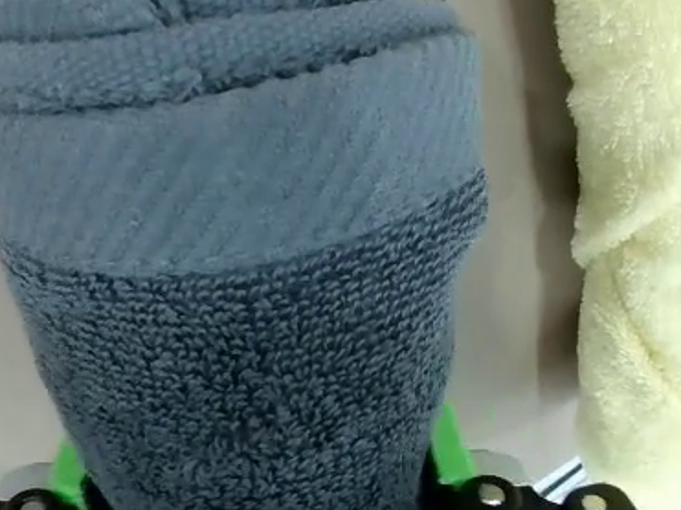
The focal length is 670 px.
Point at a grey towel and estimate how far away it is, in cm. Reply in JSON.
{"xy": [223, 120], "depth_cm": 7.0}
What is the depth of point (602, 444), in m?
0.19
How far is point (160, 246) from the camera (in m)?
0.07
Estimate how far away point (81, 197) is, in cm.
7.4
